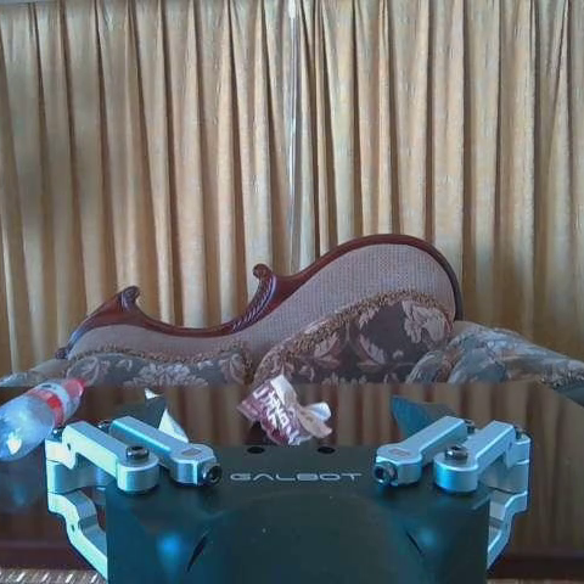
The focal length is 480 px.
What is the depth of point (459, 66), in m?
2.39
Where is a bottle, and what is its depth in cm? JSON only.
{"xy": [31, 417], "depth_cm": 56.1}
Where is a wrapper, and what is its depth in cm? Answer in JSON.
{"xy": [284, 411], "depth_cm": 56.3}
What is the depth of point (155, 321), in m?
2.05
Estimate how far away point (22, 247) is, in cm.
259.7
